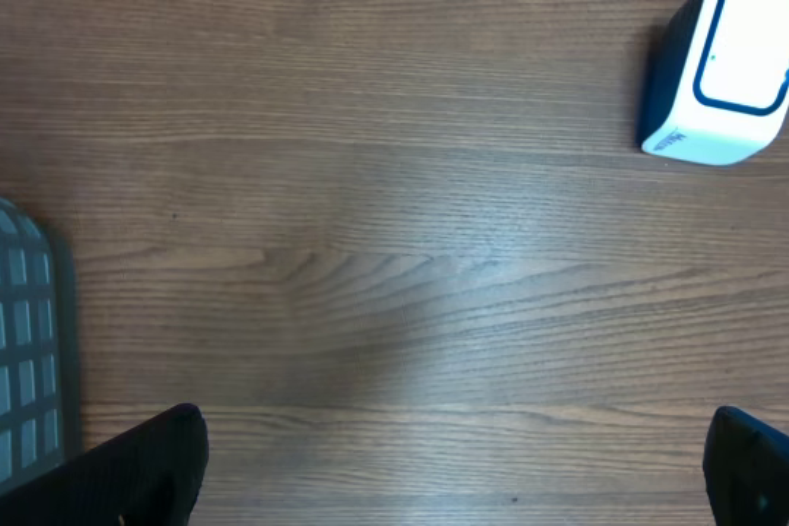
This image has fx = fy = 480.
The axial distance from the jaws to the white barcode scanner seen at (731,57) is 0.302m.
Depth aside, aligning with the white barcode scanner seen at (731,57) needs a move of 0.204m to the right and 0.057m up.
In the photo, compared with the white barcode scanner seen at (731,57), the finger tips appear lower.
